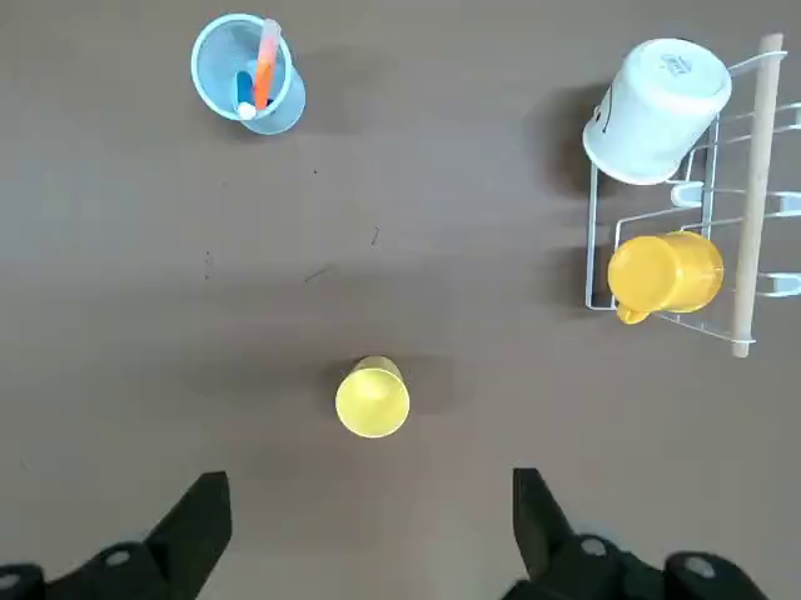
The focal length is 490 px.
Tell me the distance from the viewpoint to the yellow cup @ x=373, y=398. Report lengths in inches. About 20.4 inches from the camera.
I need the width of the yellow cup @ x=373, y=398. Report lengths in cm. 7.7 centimeters
